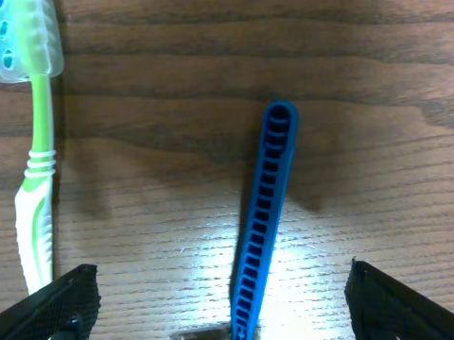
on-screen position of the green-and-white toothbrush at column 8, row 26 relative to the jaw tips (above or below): Above.
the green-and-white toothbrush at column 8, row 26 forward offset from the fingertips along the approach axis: 2.6 centimeters.
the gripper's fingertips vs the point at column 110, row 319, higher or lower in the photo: Higher.
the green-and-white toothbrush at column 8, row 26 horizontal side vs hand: Left.
